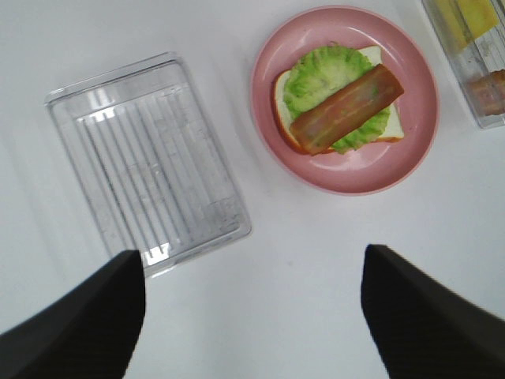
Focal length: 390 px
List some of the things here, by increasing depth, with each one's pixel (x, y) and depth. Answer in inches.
- clear plastic tray: [153, 174]; 16.2 in
- green lettuce leaf: [323, 71]; 16.4 in
- white bread slice: [393, 132]; 16.7 in
- clear plastic tray: [473, 59]; 17.0 in
- pink plate: [375, 167]; 17.1 in

